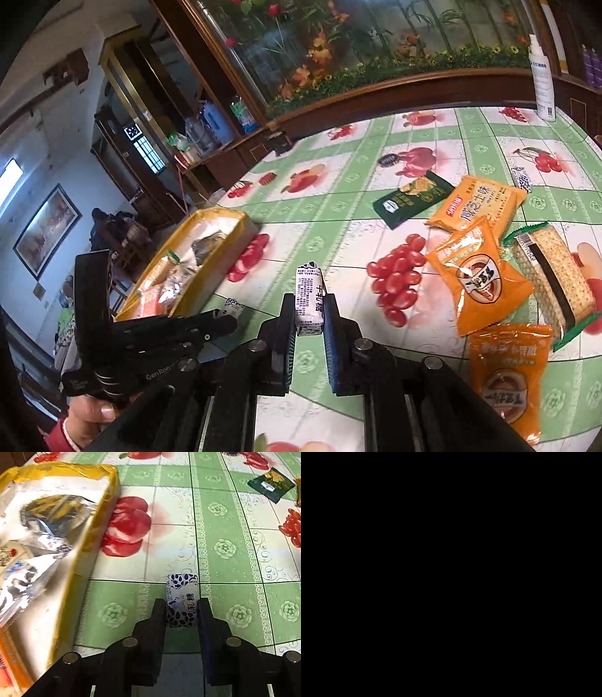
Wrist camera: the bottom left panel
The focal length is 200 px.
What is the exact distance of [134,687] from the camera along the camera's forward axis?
0.407ft

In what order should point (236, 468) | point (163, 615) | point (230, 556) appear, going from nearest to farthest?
point (163, 615)
point (230, 556)
point (236, 468)

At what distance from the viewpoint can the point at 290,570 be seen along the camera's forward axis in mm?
162

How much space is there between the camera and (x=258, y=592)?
155 mm

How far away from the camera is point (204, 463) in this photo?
0.26 metres

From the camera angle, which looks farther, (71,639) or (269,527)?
(269,527)

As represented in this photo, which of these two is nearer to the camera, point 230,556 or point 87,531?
point 87,531

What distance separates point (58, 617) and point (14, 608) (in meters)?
0.05

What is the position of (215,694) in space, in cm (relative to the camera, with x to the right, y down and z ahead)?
(4.2, 8.7, 11.7)

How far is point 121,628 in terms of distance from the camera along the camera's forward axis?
0.15 metres

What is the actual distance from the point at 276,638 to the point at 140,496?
20.8cm

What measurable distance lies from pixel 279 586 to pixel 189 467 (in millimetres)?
208

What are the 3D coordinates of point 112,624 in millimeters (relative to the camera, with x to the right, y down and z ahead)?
(-29, 38, 149)

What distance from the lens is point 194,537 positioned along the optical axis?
18.8 centimetres

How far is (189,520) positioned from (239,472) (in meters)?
0.15

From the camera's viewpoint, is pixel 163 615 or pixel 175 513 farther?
pixel 175 513

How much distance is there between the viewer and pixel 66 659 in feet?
0.24

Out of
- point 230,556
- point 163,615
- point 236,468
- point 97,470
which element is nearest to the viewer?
point 163,615

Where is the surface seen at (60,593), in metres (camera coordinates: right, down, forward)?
(-0.079, 0.018, 0.160)

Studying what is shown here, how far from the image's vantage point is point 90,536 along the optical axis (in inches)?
5.94

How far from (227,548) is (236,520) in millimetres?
45

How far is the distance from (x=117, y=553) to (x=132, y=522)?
4.1 cm

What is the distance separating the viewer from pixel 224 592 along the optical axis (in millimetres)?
158
